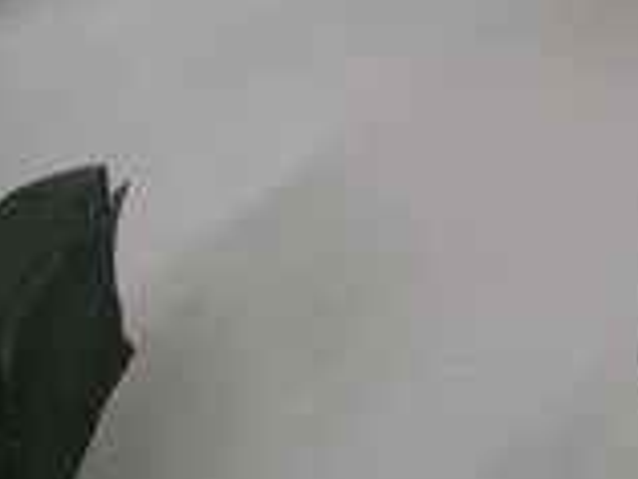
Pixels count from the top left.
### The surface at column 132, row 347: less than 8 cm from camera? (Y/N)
N

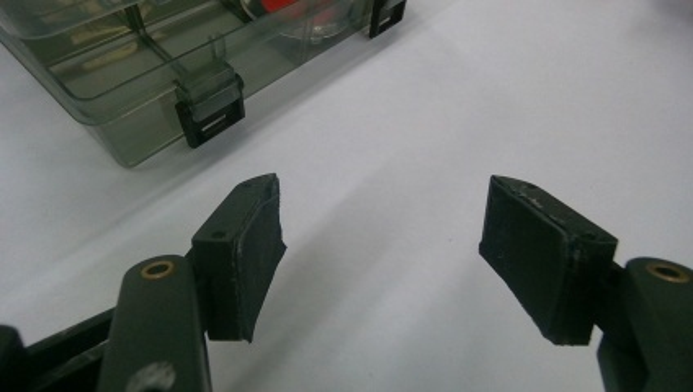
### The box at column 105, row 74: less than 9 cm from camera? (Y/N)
N

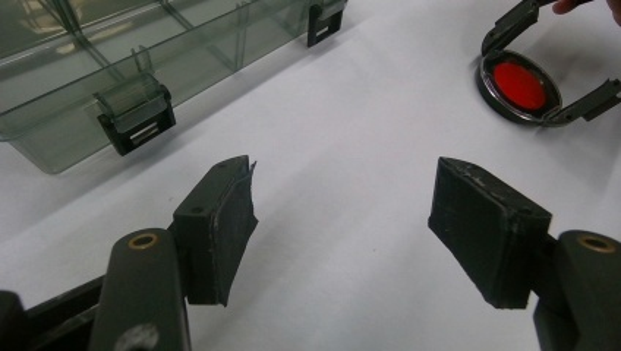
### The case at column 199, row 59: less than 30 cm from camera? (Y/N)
Y

